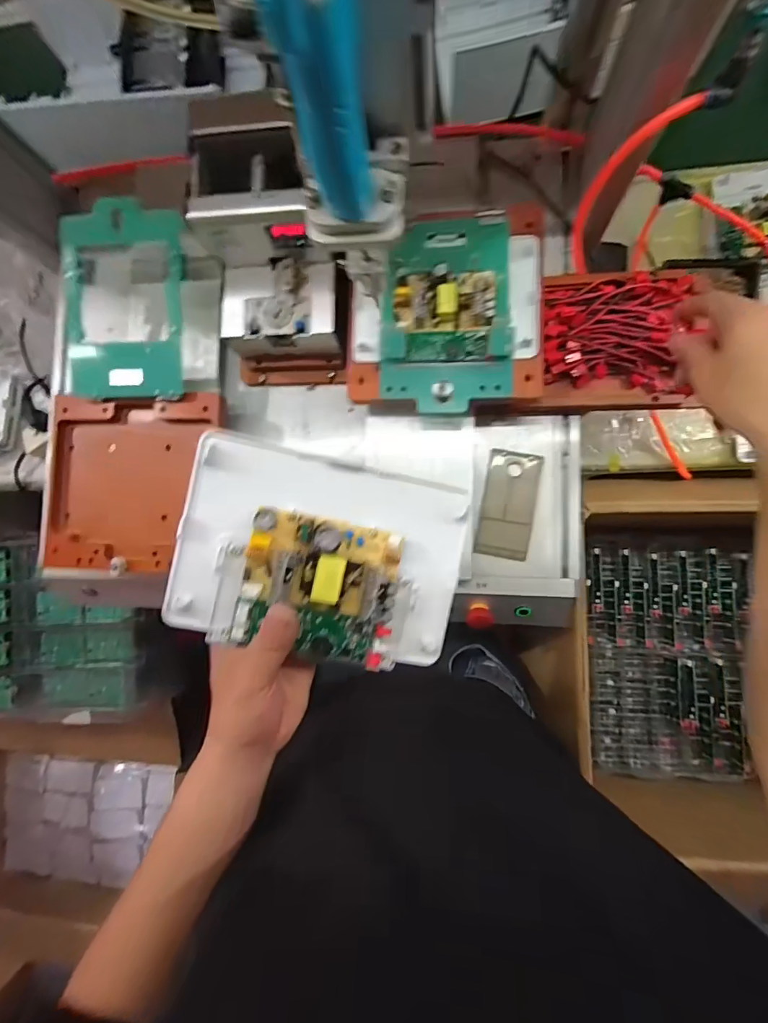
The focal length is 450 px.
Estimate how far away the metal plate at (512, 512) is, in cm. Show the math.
Edges: (517, 452), (498, 558)
Real size ≈ 12.1 cm
Size in the image = sqrt((517 - 498)^2 + (558 - 452)^2) = 108 px
Depth = focal length * real size / size in the image = 450 * 12.1 / 108 = 50.4 cm
